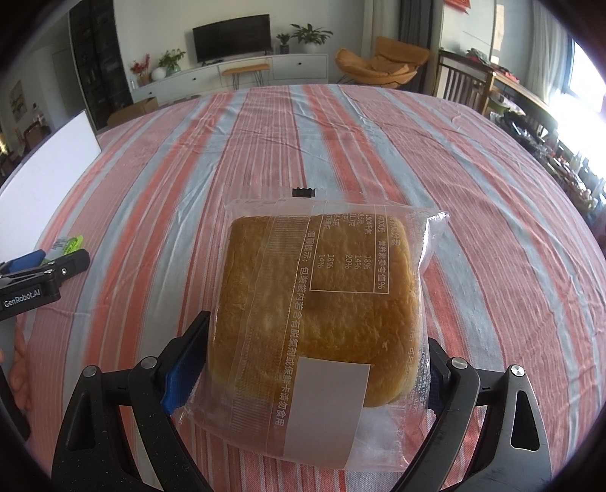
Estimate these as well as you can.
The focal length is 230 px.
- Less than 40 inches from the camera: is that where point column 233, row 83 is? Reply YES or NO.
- NO
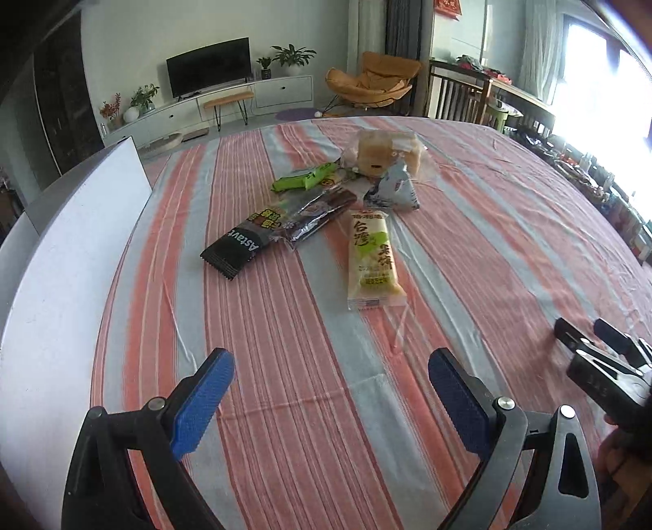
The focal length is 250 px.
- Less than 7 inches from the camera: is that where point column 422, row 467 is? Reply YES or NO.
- YES
